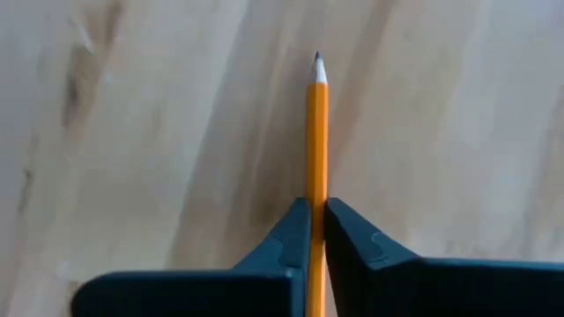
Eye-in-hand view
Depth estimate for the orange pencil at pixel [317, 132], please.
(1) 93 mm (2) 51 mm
1
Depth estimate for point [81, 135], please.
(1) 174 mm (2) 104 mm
2
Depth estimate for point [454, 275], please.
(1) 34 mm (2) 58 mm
1
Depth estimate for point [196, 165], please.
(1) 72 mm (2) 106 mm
2
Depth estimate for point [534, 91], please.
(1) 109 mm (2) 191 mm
1
